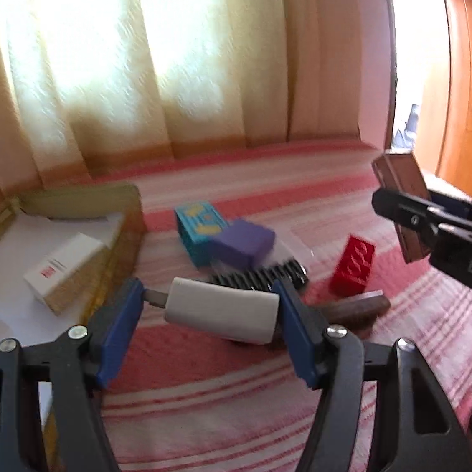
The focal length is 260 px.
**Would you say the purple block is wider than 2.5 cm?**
yes

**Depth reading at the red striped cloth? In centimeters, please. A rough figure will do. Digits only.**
13

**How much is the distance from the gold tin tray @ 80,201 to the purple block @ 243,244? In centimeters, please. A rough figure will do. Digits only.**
21

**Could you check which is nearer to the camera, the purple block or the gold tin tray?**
purple block

